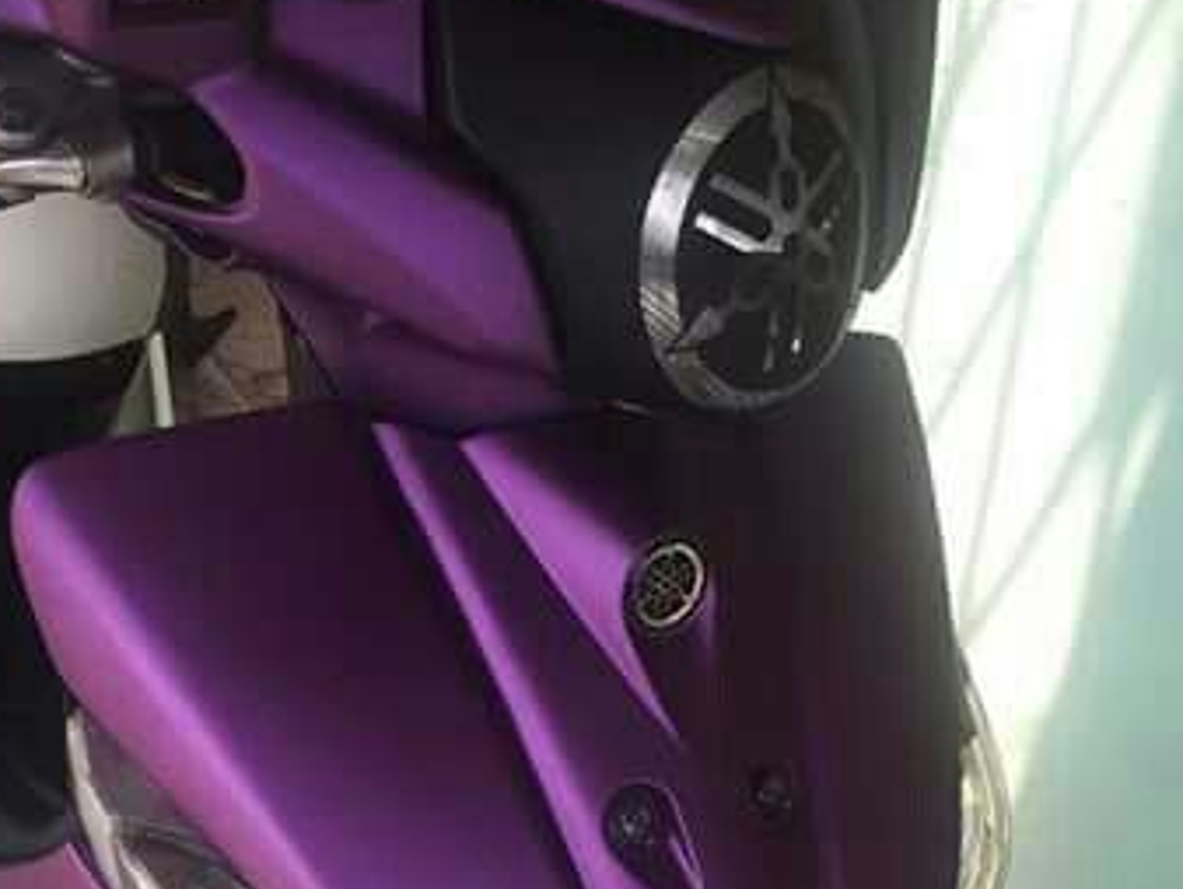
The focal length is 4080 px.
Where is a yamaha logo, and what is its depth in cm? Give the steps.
Position in the image: (757, 243)
Endpoints: (722, 407), (792, 68)
Span in the image = √((792 - 722)² + (407 - 68)²) = 346 px
True span ≈ 11.8 cm
Depth = focal length × true span / span in the image = 4080 × 11.8 / 346 = 139.1 cm
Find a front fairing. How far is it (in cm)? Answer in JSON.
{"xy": [516, 729], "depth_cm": 144.2}
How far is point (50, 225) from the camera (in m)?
1.875
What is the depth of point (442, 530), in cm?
145.5
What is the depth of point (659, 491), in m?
1.448
